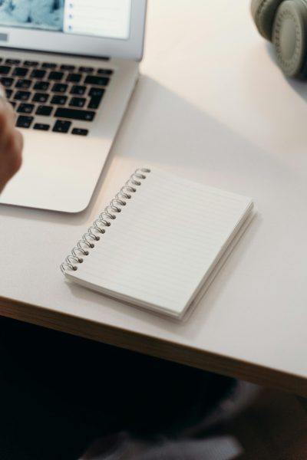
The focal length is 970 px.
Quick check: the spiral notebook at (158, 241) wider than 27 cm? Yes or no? no
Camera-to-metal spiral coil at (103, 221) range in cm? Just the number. 81.8
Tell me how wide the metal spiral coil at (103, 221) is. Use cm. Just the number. 1.2
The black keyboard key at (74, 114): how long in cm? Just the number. 3.7
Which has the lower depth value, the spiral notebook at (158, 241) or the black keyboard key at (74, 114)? spiral notebook
